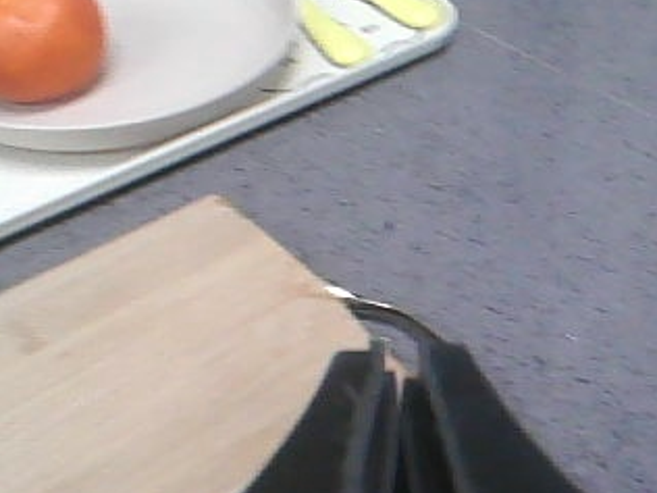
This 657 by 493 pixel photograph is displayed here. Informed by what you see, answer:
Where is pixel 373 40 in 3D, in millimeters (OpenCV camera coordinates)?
(24, -112, 548)

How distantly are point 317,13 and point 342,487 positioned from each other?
500 millimetres

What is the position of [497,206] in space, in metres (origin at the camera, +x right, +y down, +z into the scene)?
(0.074, -0.017, 0.444)

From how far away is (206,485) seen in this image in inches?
12.72

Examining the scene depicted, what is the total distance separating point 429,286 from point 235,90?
0.140 metres

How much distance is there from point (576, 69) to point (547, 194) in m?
0.111

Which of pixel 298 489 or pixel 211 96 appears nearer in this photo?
pixel 298 489

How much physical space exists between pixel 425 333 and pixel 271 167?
0.126 m

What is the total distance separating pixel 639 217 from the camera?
1.425 ft

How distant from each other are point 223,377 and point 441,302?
95 millimetres

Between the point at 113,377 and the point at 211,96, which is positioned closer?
the point at 113,377

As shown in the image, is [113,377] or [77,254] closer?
[113,377]

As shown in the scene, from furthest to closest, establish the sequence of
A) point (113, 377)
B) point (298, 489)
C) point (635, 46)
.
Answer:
point (635, 46), point (113, 377), point (298, 489)

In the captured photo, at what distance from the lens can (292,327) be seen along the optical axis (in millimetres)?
370

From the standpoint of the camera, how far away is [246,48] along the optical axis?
21.44 inches

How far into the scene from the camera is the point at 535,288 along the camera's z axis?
404mm

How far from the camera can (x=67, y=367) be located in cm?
36.1

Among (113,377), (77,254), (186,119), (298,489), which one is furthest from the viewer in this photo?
(186,119)

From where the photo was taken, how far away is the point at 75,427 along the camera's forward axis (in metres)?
0.342

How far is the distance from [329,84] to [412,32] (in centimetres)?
7.9

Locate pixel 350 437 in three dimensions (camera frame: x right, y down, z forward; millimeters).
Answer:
(2, 18, 98)

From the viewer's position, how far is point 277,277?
391 millimetres

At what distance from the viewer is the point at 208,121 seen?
1.596 feet
